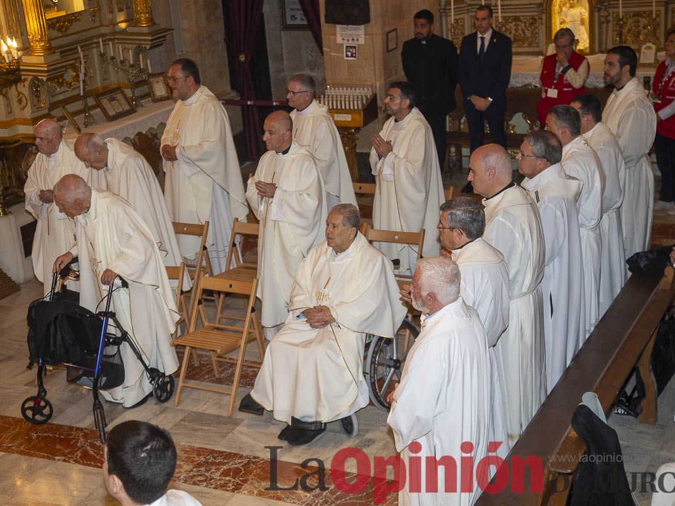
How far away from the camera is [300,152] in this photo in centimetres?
700

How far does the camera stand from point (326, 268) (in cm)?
591

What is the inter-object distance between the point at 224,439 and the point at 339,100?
5806 millimetres

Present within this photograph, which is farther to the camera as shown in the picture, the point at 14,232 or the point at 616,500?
the point at 14,232

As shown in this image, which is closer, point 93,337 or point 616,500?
point 616,500

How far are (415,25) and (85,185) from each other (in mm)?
5214

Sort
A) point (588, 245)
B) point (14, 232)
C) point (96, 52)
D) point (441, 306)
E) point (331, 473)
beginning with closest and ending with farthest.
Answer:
1. point (441, 306)
2. point (331, 473)
3. point (588, 245)
4. point (14, 232)
5. point (96, 52)

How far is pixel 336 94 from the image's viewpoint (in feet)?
35.9

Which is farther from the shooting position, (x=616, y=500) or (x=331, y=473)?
(x=331, y=473)

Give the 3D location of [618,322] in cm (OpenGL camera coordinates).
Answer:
(192, -47, -604)

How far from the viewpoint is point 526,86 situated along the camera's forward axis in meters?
11.4

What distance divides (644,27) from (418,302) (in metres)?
8.62

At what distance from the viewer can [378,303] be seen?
573 cm

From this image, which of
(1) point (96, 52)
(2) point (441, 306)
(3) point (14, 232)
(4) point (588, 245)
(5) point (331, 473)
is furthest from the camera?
(1) point (96, 52)

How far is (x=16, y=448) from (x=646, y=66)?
872 cm

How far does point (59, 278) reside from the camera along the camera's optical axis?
6467 mm

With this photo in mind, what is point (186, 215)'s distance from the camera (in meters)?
8.51

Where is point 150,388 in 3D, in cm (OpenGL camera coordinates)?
(-141, -102, -663)

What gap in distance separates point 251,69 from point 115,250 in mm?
7320

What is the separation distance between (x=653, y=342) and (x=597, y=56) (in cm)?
660

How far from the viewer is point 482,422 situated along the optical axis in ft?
14.2

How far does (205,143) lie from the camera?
27.1 ft

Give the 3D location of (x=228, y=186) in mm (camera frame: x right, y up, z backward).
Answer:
(-1039, 631, -8438)
